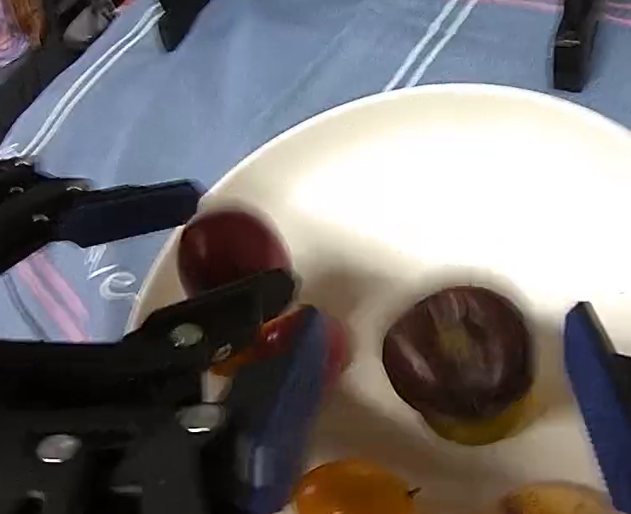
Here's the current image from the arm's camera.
How much distance separates the camera from the spot at pixel (x=460, y=451)? Give it in mm.
Answer:
180
How far into the scene is the spot at pixel (x=362, y=67), counting from the camera? Give it in mm.
Answer:
305
Tell me the distance from the viewpoint to the spot at pixel (x=400, y=494). Give it in mm.
Answer:
163
I wonder if the spot at pixel (x=357, y=362) is further away from the camera than the spot at pixel (x=10, y=315). Write 1 for yes and 0 for no.
Answer:
0
Depth estimate for the spot at pixel (x=518, y=252), please. Give it in mm.
Answer:
204
Tell me how far into the scene the spot at pixel (x=535, y=164) sits, measured from the camera. Give it in mm.
Answer:
205
